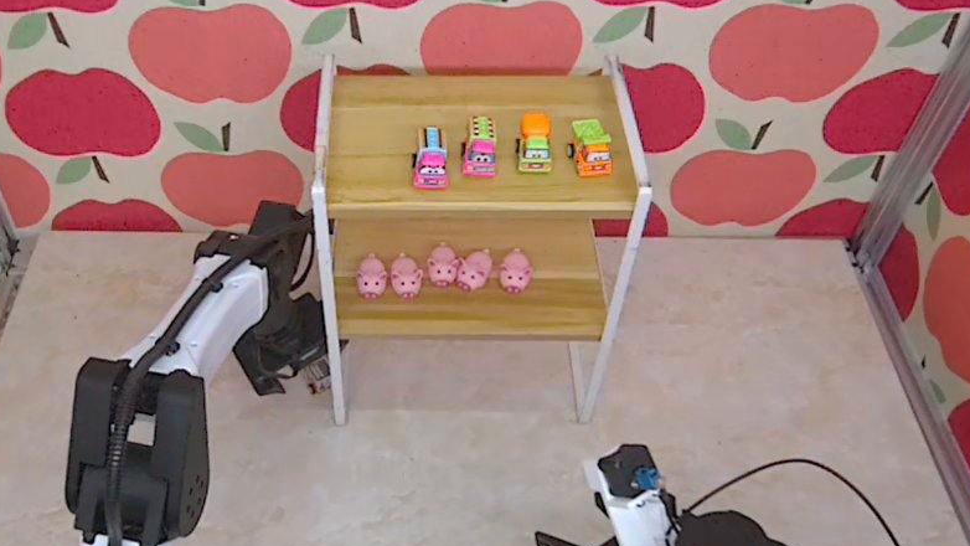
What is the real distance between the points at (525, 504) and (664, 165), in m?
0.49
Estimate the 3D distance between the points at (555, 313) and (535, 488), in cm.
20.5
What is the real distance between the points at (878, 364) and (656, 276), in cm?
28.4
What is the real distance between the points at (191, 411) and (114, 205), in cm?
66.1
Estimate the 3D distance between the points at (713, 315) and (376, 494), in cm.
49.8
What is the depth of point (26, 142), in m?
1.14
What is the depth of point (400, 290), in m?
0.95
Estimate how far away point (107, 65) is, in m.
1.06
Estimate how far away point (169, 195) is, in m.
1.22
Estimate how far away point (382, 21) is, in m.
1.04
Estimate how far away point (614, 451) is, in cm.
66.5
